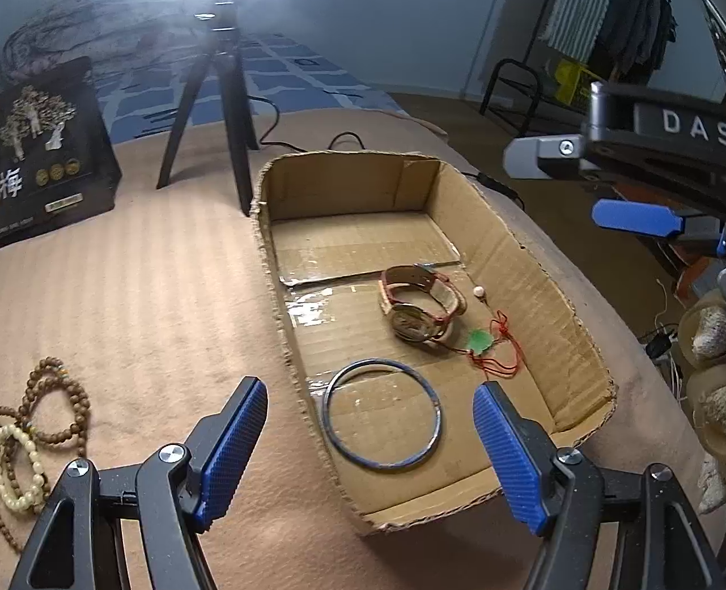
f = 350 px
Q: camera to the spot at pixel (189, 232) distance pls
A: Depth: 11.1 in.
Q: camera to the spot at pixel (597, 461) distance pls
A: Depth: 7.8 in.
Q: camera to the spot at pixel (478, 558) distance pls
A: Depth: 6.0 in.
Q: camera to the spot at pixel (406, 212) distance pls
A: Depth: 13.2 in.
Q: camera to the spot at pixel (578, 411) distance pls
A: Depth: 7.5 in.
Q: camera to the spot at pixel (635, 463) distance pls
A: Depth: 7.7 in.
Q: What's the camera depth reading for the spot at pixel (393, 552)?
A: The spot at pixel (393, 552) sits about 5.9 in away.
